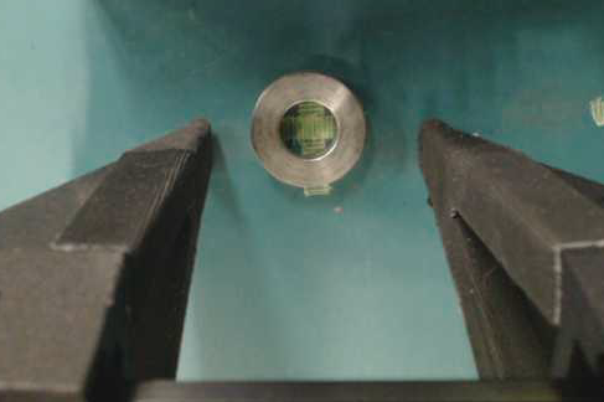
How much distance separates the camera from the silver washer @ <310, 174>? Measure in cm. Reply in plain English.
The silver washer @ <310, 174> is at a depth of 16.8 cm.
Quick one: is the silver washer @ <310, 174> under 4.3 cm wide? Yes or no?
Yes
